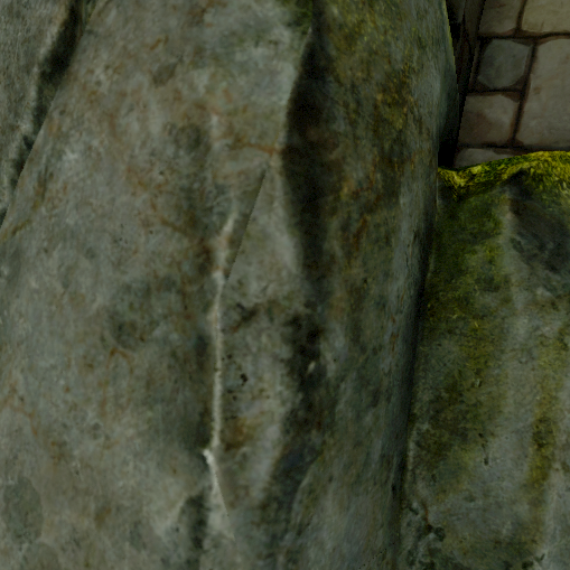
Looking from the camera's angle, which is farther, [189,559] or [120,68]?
[120,68]

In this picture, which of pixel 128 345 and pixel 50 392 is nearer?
pixel 128 345

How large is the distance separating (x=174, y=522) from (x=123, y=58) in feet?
2.62

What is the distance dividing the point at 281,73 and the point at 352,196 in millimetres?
237

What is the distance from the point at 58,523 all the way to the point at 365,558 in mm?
614

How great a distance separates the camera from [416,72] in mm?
852

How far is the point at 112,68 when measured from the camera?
678 mm

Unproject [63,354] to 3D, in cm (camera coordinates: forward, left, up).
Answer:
(71, 40, -12)

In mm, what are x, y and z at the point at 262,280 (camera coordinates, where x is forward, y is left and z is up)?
(576, 33, 9)

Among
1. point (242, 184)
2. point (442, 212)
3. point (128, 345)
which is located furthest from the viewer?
point (442, 212)

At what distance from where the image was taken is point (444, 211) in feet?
3.48

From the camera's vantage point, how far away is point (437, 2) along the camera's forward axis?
40.2 inches

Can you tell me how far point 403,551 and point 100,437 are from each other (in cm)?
80

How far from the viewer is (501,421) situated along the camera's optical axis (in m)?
0.89

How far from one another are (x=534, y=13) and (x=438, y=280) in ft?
5.69

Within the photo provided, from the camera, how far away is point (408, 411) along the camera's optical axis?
3.16ft

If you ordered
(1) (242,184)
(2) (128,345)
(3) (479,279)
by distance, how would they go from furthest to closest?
1. (3) (479,279)
2. (2) (128,345)
3. (1) (242,184)

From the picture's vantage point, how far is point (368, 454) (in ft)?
2.54

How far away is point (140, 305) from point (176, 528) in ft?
1.14

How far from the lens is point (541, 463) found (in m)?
0.86

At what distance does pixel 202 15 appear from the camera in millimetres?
598

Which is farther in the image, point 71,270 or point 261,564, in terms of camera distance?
point 71,270

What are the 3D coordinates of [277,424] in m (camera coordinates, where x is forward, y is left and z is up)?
(0.58, 0.01, -0.22)
